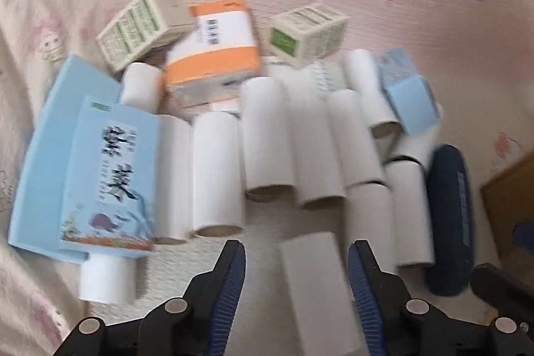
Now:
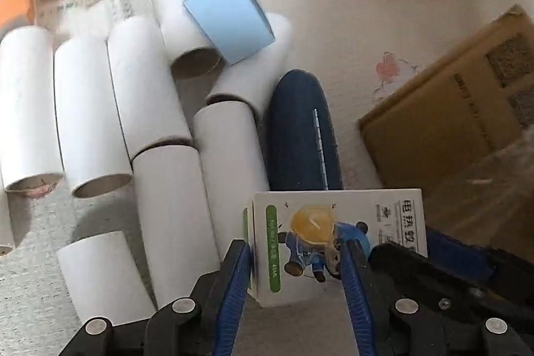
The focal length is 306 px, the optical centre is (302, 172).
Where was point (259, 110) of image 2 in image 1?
[426, 170]
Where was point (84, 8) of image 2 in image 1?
[295, 69]
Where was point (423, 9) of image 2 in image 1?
[529, 93]
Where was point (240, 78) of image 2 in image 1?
[416, 146]
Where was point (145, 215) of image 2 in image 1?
[353, 226]
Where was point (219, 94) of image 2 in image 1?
[403, 155]
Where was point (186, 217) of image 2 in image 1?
[383, 231]
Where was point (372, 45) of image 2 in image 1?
[491, 126]
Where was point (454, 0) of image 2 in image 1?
out of view
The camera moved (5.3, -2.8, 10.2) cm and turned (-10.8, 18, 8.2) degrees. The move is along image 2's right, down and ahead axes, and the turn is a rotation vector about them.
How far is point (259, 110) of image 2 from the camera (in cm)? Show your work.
In image 1: (426, 170)
Lens distortion: too large to triangulate
Estimated depth: about 20.3 cm
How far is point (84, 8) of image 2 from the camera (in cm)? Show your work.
In image 1: (295, 69)
Lens distortion: too large to triangulate
Estimated depth: about 17.2 cm
